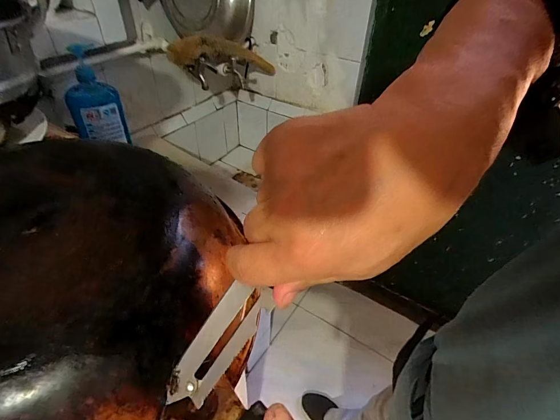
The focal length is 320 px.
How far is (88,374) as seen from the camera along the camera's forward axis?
0.166 m

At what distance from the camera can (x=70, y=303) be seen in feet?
0.588

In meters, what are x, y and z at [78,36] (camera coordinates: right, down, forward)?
(-0.447, -0.384, 0.720)

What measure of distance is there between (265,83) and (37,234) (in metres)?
1.122

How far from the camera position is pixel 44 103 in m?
0.762

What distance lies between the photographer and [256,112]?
4.244 feet

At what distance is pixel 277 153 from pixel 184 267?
0.344 ft

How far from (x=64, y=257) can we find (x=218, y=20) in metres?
1.059

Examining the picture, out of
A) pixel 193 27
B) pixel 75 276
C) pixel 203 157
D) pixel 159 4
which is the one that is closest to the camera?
pixel 75 276

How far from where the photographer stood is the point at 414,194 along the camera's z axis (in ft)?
0.456

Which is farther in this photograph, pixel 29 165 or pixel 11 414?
pixel 29 165

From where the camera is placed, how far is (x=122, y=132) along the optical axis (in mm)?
761

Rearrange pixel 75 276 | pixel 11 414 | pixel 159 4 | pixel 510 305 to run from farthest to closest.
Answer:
pixel 159 4
pixel 510 305
pixel 75 276
pixel 11 414

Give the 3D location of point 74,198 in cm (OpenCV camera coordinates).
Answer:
(-14.6, -0.8, 23.1)

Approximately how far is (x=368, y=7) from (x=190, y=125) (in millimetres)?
675

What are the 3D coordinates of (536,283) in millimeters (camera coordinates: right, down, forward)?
(176, 51, 222)

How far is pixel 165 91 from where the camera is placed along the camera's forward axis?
1.034 metres

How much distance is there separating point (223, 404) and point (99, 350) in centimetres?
9.0

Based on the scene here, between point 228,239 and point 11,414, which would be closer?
point 11,414

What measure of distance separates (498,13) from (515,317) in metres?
0.189

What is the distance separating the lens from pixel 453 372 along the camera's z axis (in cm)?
26.1

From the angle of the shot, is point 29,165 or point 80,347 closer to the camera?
point 80,347

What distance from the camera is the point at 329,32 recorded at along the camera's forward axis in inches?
38.93
